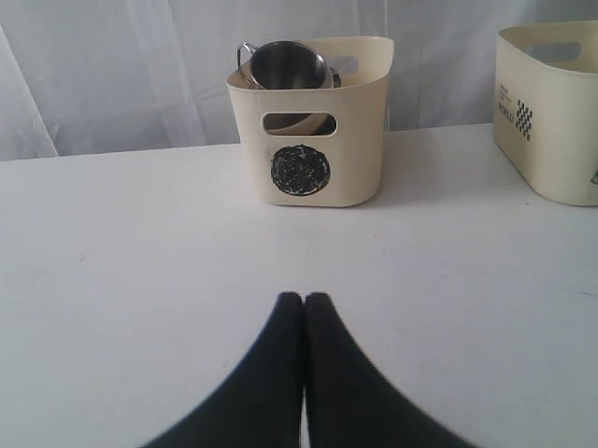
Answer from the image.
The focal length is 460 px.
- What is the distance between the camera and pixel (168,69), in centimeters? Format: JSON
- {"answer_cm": 74.5}
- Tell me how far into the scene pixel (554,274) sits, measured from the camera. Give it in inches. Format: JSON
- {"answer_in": 15.7}
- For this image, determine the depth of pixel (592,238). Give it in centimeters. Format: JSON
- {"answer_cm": 43.8}
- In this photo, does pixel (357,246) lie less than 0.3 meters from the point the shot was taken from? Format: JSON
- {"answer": false}
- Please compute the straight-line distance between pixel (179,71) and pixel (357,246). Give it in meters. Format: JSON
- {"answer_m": 0.458}
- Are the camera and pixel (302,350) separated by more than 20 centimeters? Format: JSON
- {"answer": false}
